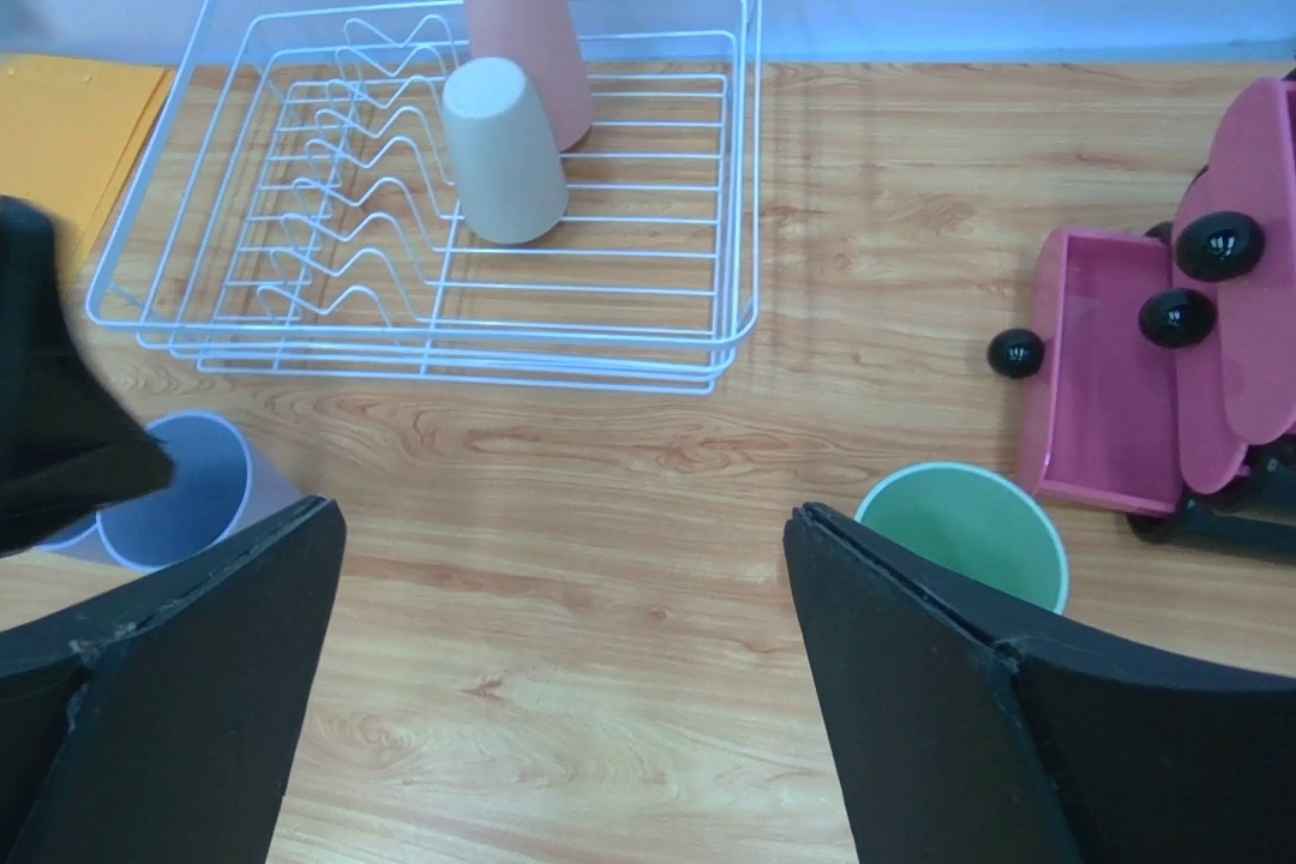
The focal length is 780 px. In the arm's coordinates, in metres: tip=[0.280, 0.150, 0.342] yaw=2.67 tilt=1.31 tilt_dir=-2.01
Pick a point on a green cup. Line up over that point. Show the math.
Green cup: pixel (965, 532)
Going straight down, the gripper lands at: (646, 691)
Gap right in the image: about 0.165 m
Gap up in the image: about 0.065 m
Image right, in the arm's axes = (cos(yaw), sin(yaw)) = (cos(2.67), sin(2.67)) = (-0.891, 0.454)
Image up, in the arm's axes = (-sin(yaw), cos(yaw)) = (-0.454, -0.891)
Move = gap right * image right + gap up * image up = 0.165 * (-0.891, 0.454) + 0.065 * (-0.454, -0.891) = (-0.177, 0.017) m
New position = tip + move = (0.280, 0.150) + (-0.177, 0.017) = (0.103, 0.167) m
Length of the move = sqrt((-0.177)^2 + 0.017^2) = 0.178 m
Lined up already (within 0.02 m)? 0.178 >= 0.02, so no
